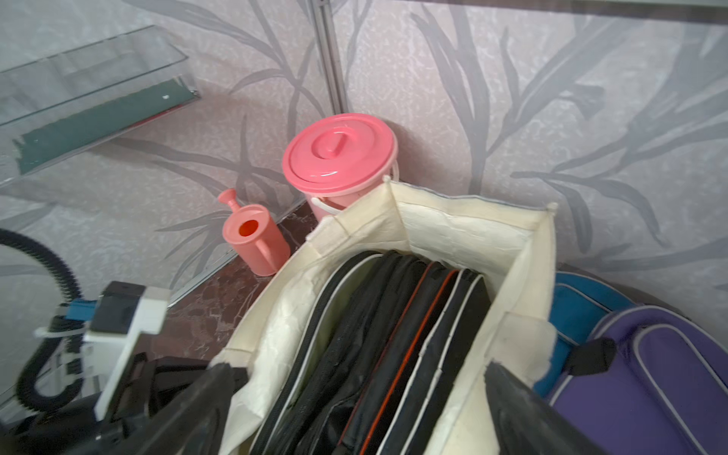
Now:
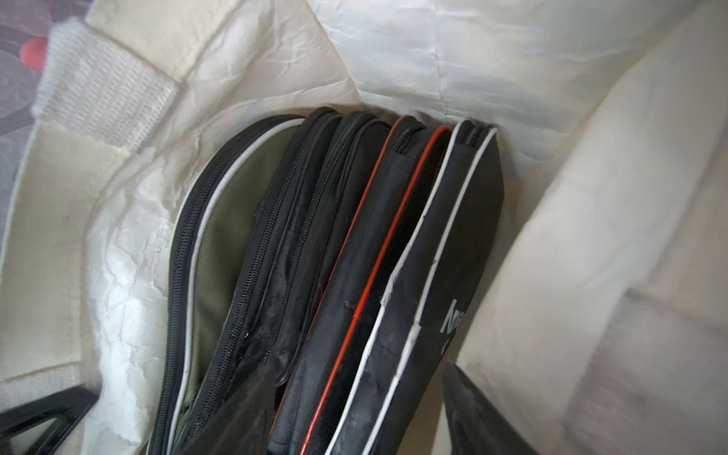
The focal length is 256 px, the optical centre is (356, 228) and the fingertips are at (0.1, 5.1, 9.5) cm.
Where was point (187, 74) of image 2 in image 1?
[353, 233]
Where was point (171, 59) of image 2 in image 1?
[351, 228]
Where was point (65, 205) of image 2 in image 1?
[285, 272]
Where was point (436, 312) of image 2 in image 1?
[451, 364]
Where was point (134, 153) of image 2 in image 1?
[321, 257]
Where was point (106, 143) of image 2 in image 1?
[317, 252]
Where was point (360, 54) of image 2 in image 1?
[416, 233]
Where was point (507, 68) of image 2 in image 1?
[479, 248]
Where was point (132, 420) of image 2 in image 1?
[262, 399]
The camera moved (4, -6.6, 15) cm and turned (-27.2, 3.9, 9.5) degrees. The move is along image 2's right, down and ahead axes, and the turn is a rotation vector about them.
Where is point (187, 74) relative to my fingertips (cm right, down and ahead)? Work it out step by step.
Match in image 1: (353, 233)
Lens distortion: small
With the camera's turn undone = (353, 233) rotated by (27.2, -3.9, -9.5) degrees = (324, 105)
Shift in x = 324 - 187 = 137 px
Pixels from centre = 324 - 356 = -32 px
Depth = (focal length * move right - pixels from centre * move ahead) / shift = (256 * 4 - (-32) * 15) / 137 = (1024 - (-480)) / 137 = 1504 / 137 = 11.0 cm
Right of the camera: about -7.3 cm
Down from the camera: about -6.2 cm
Offset = (right, down, depth) - fingertips = (-7.3, -6.2, 11.0) - (0.1, 5.1, 9.5) = (-7.4, -11.3, 1.5) cm
Is that point where the fingertips would close? no
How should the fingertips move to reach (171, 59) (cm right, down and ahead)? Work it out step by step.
Match in image 1: (351, 228)
Lens distortion: small
With the camera's turn undone = (351, 228) rotated by (27.2, -3.9, -9.5) degrees = (321, 99)
Shift in x = 321 - 171 = 150 px
Pixels from centre = 321 - 356 = -35 px
Depth = (focal length * move right - pixels from centre * move ahead) / shift = (256 * 4 - (-35) * 15) / 150 = (1024 - (-525)) / 150 = 1549 / 150 = 10.3 cm
Right of the camera: about -7.5 cm
Down from the camera: about -6.4 cm
Offset = (right, down, depth) - fingertips = (-7.5, -6.4, 10.3) - (0.1, 5.1, 9.5) = (-7.6, -11.5, 0.8) cm
Is that point where the fingertips would close? no
